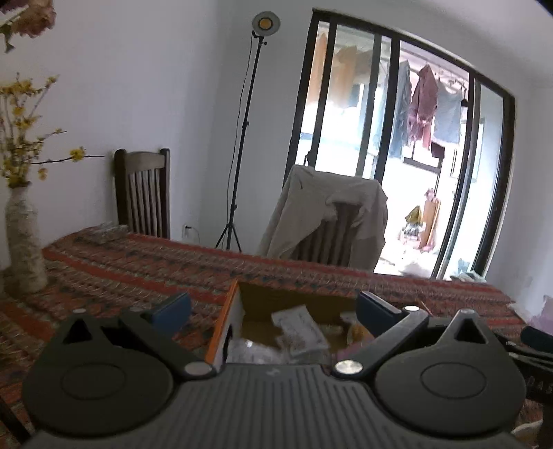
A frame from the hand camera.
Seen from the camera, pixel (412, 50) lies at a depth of 184.9 cm.
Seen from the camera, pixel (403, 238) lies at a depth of 362.1 cm.
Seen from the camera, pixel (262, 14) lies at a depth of 122.4 cm.
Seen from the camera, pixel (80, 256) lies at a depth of 47.0 cm.
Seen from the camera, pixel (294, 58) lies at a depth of 167.3 cm.
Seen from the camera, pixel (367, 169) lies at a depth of 202.2 cm.
